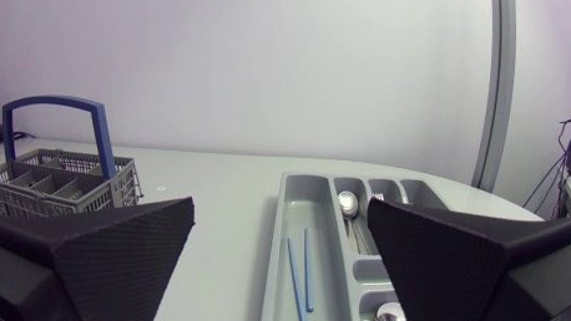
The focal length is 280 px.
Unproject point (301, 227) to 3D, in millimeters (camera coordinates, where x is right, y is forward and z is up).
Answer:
(25, 452, -109)

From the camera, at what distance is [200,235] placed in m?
0.409

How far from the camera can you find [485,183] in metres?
0.607

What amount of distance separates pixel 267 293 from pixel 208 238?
0.177m

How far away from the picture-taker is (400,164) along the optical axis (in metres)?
0.848

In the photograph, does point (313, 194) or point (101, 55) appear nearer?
point (313, 194)

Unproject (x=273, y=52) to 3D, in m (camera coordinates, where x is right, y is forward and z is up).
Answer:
(-0.032, 0.735, 0.294)

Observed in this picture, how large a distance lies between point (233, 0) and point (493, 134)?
77.9cm

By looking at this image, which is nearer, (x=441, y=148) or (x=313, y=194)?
(x=313, y=194)

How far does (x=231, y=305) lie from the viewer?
28.2cm

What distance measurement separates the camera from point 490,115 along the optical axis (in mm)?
574

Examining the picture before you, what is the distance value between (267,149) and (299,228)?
1.338ft

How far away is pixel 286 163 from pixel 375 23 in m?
0.474

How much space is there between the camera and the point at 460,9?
68.4 cm

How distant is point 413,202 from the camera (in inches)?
20.25

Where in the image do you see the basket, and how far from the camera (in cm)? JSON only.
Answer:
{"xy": [60, 178], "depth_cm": 28.9}

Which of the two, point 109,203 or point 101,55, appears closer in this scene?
point 109,203

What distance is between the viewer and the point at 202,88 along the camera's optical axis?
763 millimetres

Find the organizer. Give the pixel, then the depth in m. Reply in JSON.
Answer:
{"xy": [272, 273], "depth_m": 0.284}
